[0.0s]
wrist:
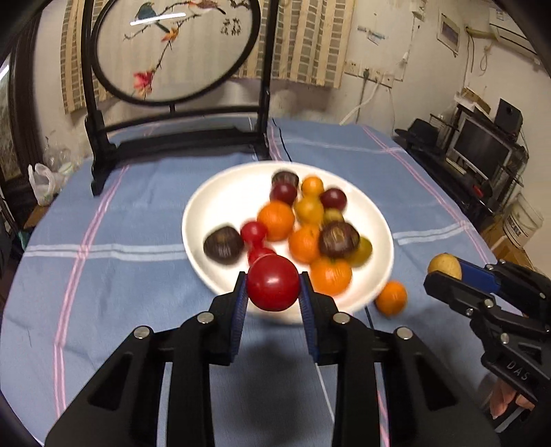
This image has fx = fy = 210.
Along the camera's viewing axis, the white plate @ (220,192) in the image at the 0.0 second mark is 29.0 cm out.
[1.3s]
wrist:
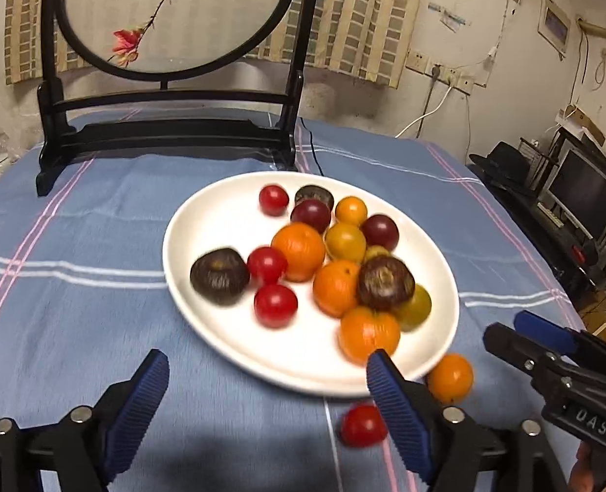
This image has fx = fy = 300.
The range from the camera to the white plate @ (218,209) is 28.4 cm.
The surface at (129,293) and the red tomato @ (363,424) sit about 19.7 cm from each other.
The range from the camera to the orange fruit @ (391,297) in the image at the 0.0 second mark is 18.5 cm.
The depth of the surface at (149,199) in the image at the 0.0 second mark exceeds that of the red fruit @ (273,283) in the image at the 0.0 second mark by 18.9 cm.
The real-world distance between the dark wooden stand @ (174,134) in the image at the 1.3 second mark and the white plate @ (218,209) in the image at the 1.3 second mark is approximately 16.8 cm.
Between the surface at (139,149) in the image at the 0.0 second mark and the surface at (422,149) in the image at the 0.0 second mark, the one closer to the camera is the surface at (139,149) in the image at the 0.0 second mark.
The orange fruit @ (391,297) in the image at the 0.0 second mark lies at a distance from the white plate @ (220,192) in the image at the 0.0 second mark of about 25.3 cm.
